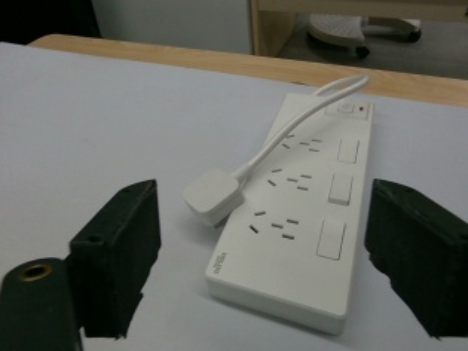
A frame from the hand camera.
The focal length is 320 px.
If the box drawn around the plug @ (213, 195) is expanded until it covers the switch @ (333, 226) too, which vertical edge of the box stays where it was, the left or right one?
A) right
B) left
B
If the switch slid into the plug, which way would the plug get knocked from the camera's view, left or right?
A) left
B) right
A
